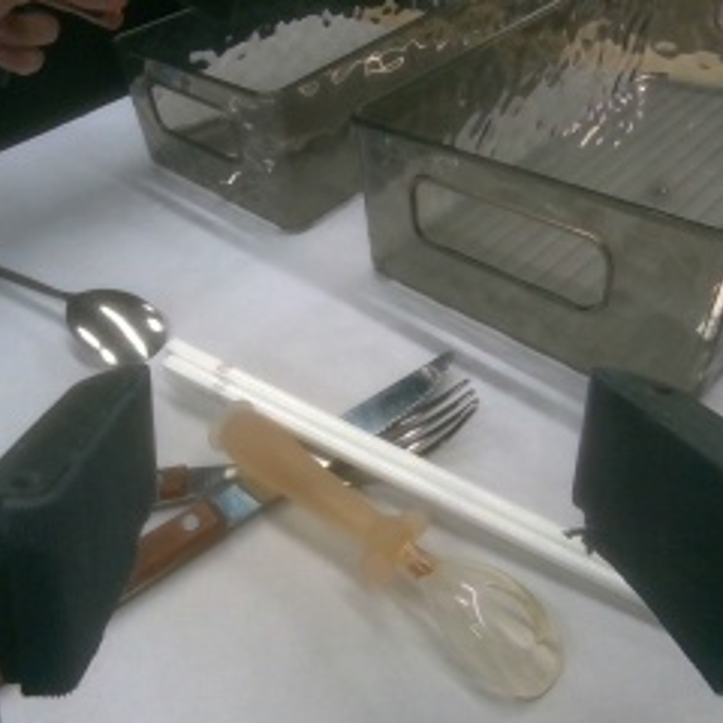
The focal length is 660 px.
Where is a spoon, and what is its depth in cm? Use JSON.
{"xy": [501, 640], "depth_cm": 17.7}
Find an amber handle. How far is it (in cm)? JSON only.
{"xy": [188, 534], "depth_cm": 21.0}
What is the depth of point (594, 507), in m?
0.097
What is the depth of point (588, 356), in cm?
23.6
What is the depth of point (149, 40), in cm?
38.6
